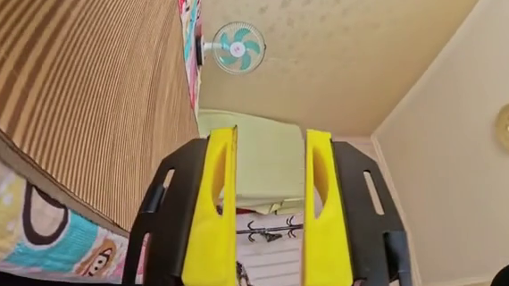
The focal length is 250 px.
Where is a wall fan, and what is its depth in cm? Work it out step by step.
Pixel: (239, 47)
Edge pixels: (219, 28), (251, 71)
Span in pixels = √((251 − 219)² + (71 − 28)²) = 54 px
Real span ≈ 38.7 cm
Distance = focal length × real span / span in pixels = 250 × 38.7 / 54 = 179.2 cm
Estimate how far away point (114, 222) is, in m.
0.305
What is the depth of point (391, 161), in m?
3.120
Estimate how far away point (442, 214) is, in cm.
235.3
